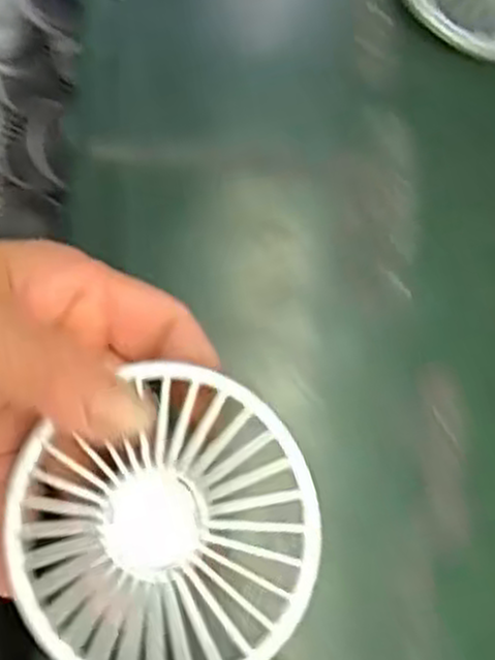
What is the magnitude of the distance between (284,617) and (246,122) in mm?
206

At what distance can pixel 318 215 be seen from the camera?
1.117 ft

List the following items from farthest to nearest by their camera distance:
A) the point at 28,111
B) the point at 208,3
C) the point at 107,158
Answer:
the point at 28,111 > the point at 208,3 > the point at 107,158

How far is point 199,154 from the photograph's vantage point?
1.112 feet

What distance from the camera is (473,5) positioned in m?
0.352

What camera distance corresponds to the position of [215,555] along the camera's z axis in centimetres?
22.9

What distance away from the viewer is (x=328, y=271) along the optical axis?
0.339 metres

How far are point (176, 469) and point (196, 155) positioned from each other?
0.155 meters

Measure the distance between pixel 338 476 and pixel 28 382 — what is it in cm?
14.5

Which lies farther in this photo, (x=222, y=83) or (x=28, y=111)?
(x=28, y=111)

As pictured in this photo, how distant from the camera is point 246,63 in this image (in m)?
0.356

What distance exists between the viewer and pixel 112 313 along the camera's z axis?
254mm

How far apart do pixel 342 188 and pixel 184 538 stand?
172 mm

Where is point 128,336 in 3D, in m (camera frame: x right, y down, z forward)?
(-0.038, 0.002, 0.257)

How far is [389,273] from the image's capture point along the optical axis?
0.339 m

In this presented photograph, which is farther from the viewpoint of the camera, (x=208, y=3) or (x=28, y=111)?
(x=28, y=111)

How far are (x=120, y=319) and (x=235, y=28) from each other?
17.6 centimetres

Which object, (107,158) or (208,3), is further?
(208,3)

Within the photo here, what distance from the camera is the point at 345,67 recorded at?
0.354 meters

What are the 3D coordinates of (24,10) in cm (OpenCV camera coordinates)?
(-19.8, -28.4, 67.5)

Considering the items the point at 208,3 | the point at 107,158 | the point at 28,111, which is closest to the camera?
the point at 107,158

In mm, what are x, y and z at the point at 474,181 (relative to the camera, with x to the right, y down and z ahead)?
(94, -63, 346)

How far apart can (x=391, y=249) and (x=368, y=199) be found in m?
0.023
